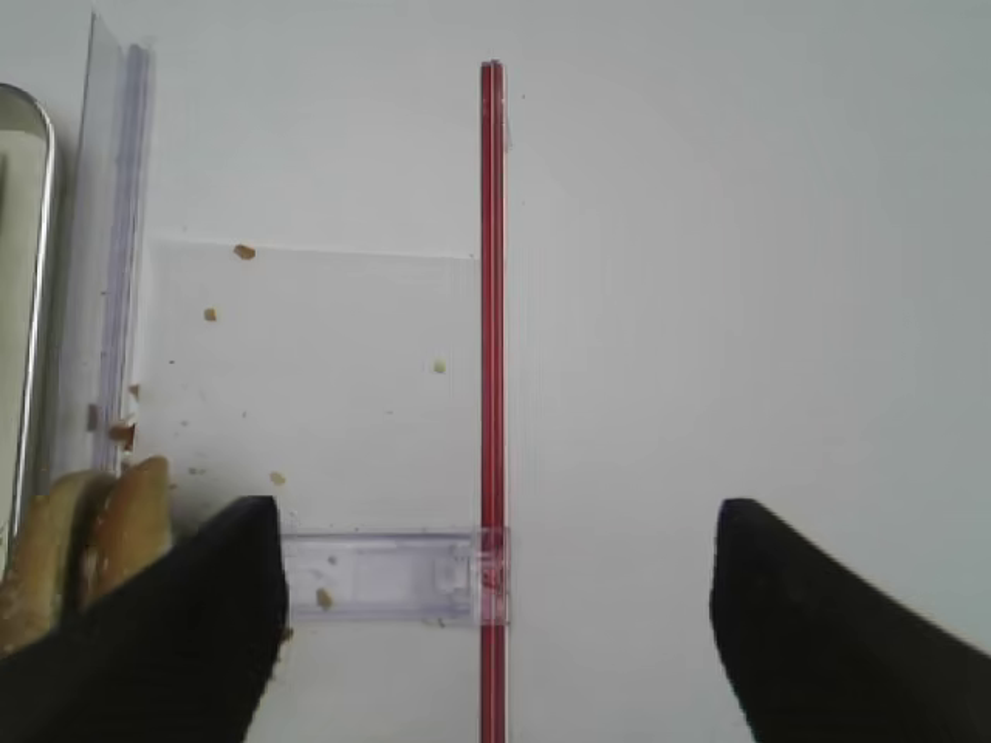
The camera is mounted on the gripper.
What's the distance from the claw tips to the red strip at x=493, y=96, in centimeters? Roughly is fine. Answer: 28 centimeters
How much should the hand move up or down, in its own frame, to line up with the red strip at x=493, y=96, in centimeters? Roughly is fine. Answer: 5 centimeters up
